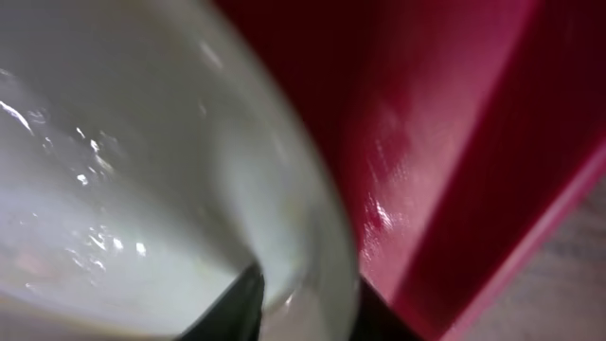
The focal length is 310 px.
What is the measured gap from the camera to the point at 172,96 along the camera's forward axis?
83 mm

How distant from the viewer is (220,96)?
0.268 feet

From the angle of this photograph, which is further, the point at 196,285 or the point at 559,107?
the point at 196,285

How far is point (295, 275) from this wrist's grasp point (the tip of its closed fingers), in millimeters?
7

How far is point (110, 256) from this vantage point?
116 mm

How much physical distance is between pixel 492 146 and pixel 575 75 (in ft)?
0.072

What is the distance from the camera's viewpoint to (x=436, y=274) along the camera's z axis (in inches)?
3.79

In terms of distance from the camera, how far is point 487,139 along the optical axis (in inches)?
3.11

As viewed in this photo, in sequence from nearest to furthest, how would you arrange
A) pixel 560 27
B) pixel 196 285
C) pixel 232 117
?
1. pixel 560 27
2. pixel 232 117
3. pixel 196 285

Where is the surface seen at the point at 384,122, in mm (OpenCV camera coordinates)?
(22, -12, 80)

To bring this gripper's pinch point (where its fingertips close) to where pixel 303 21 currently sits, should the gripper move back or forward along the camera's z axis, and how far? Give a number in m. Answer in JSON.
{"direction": "back", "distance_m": 0.032}

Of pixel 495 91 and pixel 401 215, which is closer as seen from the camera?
pixel 495 91

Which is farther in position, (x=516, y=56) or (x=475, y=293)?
(x=475, y=293)

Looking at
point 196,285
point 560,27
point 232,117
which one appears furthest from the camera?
point 196,285

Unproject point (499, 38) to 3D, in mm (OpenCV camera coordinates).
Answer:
(43, -28, 66)

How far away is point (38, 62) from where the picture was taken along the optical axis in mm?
79

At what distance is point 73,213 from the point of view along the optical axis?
0.346ft

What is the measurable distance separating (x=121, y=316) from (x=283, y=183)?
0.102 m

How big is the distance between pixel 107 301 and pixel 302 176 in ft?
0.346

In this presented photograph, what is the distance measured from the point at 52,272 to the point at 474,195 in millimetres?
158

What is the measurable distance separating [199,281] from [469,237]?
0.317 ft

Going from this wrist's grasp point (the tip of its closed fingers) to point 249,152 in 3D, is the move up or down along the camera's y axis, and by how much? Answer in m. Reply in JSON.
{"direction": "up", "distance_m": 0.040}

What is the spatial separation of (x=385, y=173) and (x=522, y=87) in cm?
3.8

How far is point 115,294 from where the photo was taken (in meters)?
0.127

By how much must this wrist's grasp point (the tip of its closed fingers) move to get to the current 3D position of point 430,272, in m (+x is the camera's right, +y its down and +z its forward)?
(0.041, -0.002, 0.002)

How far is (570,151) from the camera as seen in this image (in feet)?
0.248

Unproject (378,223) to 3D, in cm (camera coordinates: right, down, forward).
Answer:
(2.4, 1.7, 9.5)
